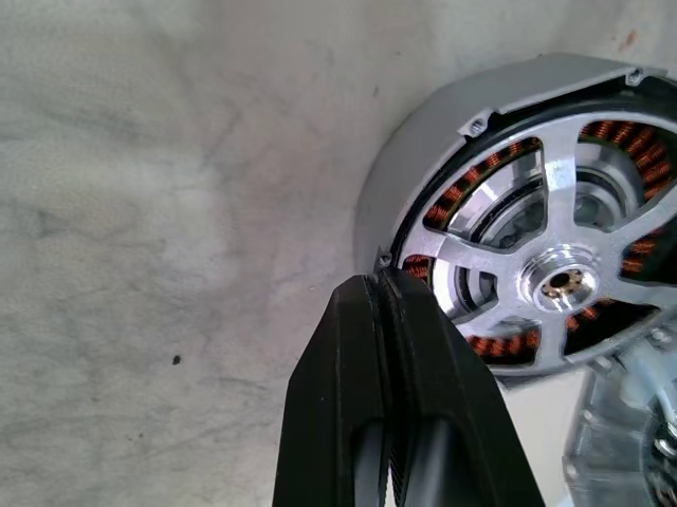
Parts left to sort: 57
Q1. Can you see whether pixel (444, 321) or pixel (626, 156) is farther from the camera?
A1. pixel (626, 156)

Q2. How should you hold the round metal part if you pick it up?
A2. By its solid outer rim, avoiding the windings

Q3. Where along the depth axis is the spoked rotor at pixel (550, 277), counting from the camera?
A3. roughly 0.109 m

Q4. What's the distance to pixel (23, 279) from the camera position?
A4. roughly 0.089 m

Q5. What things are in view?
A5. Spoked motor part, black gripper jaws, pale surface, blurry clear object

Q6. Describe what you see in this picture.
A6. A black gripper points at a round, silver, spoked motor part with copper-coloured windings, resting on a scuffed pale surface.

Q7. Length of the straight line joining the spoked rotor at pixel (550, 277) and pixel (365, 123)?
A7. roughly 0.064 m

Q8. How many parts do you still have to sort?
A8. I still have 57 parts to sort.

